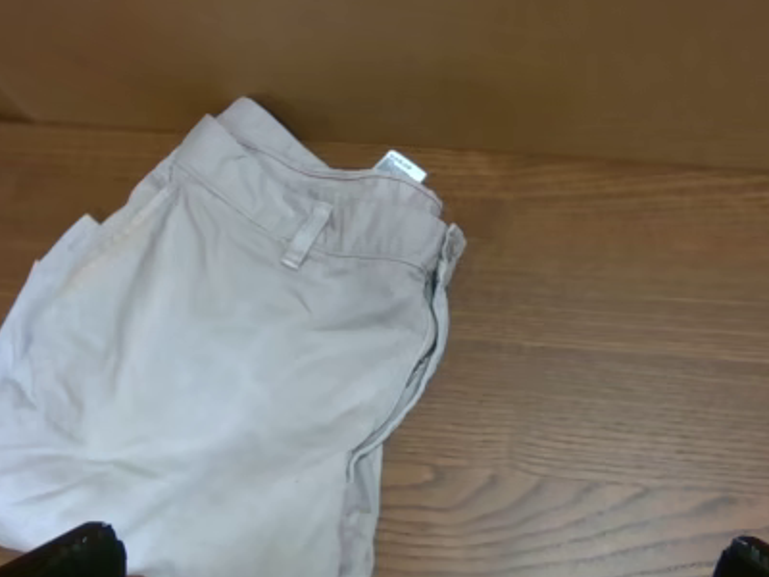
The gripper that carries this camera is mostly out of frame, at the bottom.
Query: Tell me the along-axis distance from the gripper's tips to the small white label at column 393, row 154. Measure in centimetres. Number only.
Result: 43.6
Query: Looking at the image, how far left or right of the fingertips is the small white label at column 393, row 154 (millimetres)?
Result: left by 24
